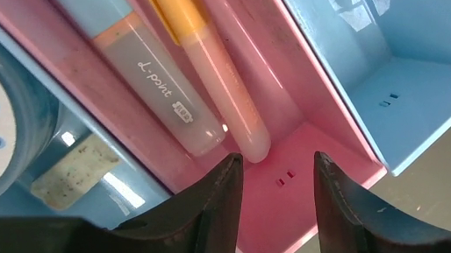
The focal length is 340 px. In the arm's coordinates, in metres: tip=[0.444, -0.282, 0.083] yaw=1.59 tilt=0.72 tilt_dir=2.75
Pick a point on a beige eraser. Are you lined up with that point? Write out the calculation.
Beige eraser: at (72, 173)
Spot straight below the gripper: (253, 138)
Error right in the picture ≈ -0.089 m
Error up in the picture ≈ -0.010 m
Picture right, in the arm's axes = (cos(yaw), sin(yaw)) = (cos(1.59), sin(1.59)) = (-0.019, 1.000)
Picture up, in the arm's axes = (-sin(yaw), cos(yaw)) = (-1.000, -0.019)
Move = error right × picture right + error up × picture up = -0.089 × (-0.019, 1.000) + (-0.010) × (-1.000, -0.019) = (0.012, -0.089) m
Target = tip + move = (0.444, -0.282) + (0.012, -0.089) = (0.456, -0.371) m
Length of the move = √(0.012² + (-0.089)²) = 0.090 m
Lined up (within 0.02 m)? 0.090 ≥ 0.02, so no
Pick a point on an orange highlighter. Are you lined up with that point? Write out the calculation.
Orange highlighter: at (204, 51)
Spot straight below the gripper: (253, 138)
Error right in the picture ≈ -0.024 m
Error up in the picture ≈ 0.046 m
Picture right, in the arm's axes = (cos(yaw), sin(yaw)) = (cos(1.59), sin(1.59)) = (-0.019, 1.000)
Picture up, in the arm's axes = (-sin(yaw), cos(yaw)) = (-1.000, -0.019)
Move = error right × picture right + error up × picture up = -0.024 × (-0.019, 1.000) + 0.046 × (-1.000, -0.019) = (-0.046, -0.025) m
Target = tip + move = (0.444, -0.282) + (-0.046, -0.025) = (0.398, -0.307) m
Length of the move = √((-0.046)² + (-0.025)²) = 0.052 m
Lined up (within 0.02 m)? 0.052 ≥ 0.02, so no
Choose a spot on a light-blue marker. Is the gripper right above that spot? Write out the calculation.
Light-blue marker: at (129, 46)
Spot straight below the gripper: (253, 138)
Error right in the picture ≈ -0.057 m
Error up in the picture ≈ 0.049 m
Picture right, in the arm's axes = (cos(yaw), sin(yaw)) = (cos(1.59), sin(1.59)) = (-0.019, 1.000)
Picture up, in the arm's axes = (-sin(yaw), cos(yaw)) = (-1.000, -0.019)
Move = error right × picture right + error up × picture up = -0.057 × (-0.019, 1.000) + 0.049 × (-1.000, -0.019) = (-0.048, -0.058) m
Target = tip + move = (0.444, -0.282) + (-0.048, -0.058) = (0.396, -0.340) m
Length of the move = √((-0.048)² + (-0.058)²) = 0.075 m
Lined up (within 0.02 m)? 0.075 ≥ 0.02, so no
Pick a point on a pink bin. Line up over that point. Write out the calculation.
Pink bin: at (296, 160)
Spot straight below the gripper: (253, 138)
Error right in the picture ≈ 0.022 m
Error up in the picture ≈ -0.012 m
Picture right, in the arm's axes = (cos(yaw), sin(yaw)) = (cos(1.59), sin(1.59)) = (-0.019, 1.000)
Picture up, in the arm's axes = (-sin(yaw), cos(yaw)) = (-1.000, -0.019)
Move = error right × picture right + error up × picture up = 0.022 × (-0.019, 1.000) + (-0.012) × (-1.000, -0.019) = (0.012, 0.022) m
Target = tip + move = (0.444, -0.282) + (0.012, 0.022) = (0.456, -0.260) m
Length of the move = √(0.012² + 0.022²) = 0.025 m
Lined up already (within 0.02 m)? 0.025 ≥ 0.02, so no
